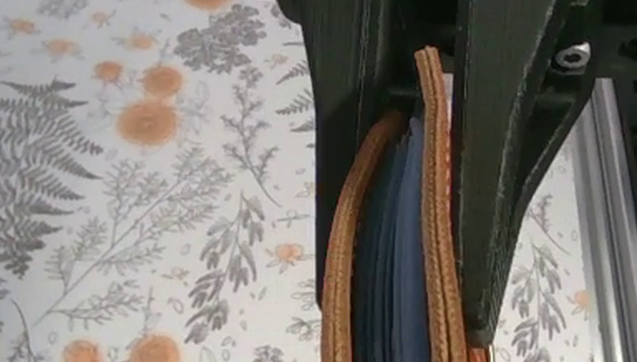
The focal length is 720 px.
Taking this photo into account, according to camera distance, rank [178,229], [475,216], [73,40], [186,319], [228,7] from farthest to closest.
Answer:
[228,7], [73,40], [178,229], [186,319], [475,216]

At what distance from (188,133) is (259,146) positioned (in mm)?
51

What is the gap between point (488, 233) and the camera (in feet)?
0.345

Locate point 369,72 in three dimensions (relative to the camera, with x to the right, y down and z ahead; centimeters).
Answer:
(0.8, -1.7, 11.5)

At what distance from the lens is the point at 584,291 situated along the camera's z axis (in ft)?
1.566

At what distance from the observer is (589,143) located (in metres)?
0.558

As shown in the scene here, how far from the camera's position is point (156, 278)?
17.61 inches

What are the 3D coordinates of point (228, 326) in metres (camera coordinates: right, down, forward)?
(-0.053, 0.086, 0.434)

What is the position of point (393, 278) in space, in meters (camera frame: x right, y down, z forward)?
(0.010, 0.013, 0.093)

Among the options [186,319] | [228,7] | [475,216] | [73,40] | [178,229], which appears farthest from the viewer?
[228,7]

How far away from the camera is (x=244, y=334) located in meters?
0.432

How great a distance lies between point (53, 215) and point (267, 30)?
0.224m

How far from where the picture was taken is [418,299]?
0.296ft

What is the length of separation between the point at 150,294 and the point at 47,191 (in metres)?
0.100

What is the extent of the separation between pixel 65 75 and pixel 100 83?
0.083 ft

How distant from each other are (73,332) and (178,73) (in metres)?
0.210

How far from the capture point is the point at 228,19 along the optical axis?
587 millimetres

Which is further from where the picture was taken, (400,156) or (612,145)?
(612,145)

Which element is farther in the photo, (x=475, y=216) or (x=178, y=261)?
(x=178, y=261)

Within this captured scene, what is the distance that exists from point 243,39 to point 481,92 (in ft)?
1.590

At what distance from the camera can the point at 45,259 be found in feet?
1.463

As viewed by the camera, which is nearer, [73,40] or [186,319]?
[186,319]

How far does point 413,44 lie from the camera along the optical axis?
0.136 m
